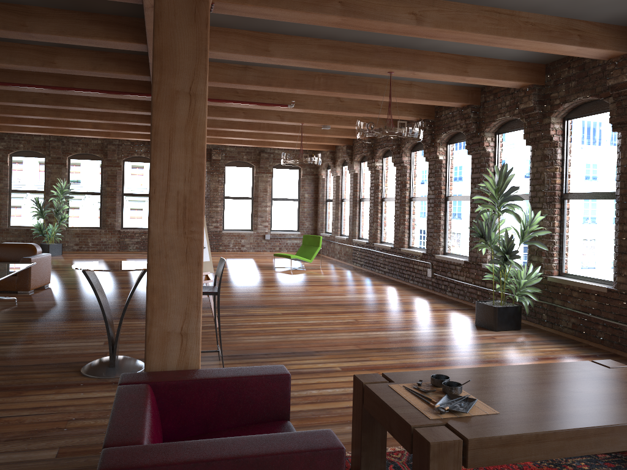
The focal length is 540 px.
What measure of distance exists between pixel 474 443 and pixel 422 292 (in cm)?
772

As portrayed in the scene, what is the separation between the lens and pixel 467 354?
5613mm

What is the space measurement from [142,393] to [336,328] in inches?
169

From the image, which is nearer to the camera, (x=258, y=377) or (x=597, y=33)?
(x=258, y=377)

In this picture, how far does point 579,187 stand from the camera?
665 cm

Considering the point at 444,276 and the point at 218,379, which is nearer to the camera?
the point at 218,379

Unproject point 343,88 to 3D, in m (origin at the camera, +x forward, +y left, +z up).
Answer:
(7.76, -0.43, 1.74)

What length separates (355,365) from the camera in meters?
5.11

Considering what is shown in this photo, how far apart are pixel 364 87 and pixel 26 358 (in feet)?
17.8

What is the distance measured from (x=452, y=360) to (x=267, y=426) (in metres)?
3.11

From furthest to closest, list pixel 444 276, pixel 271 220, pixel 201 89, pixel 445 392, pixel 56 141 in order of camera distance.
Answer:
1. pixel 271 220
2. pixel 56 141
3. pixel 444 276
4. pixel 201 89
5. pixel 445 392

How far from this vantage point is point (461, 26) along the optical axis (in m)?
4.98

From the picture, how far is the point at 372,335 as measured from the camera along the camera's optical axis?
632cm

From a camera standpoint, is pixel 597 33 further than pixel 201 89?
Yes

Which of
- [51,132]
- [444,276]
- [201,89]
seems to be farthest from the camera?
[51,132]

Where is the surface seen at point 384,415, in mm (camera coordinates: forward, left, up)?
(2586, -337, -982)

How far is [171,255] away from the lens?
290cm

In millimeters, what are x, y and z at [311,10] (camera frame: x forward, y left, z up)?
(4601, 13, 1691)

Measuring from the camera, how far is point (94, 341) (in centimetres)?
570

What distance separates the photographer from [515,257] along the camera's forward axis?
6.62 metres

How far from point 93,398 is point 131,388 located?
1.78 m

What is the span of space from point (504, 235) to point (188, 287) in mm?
5467

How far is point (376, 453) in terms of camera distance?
114 inches
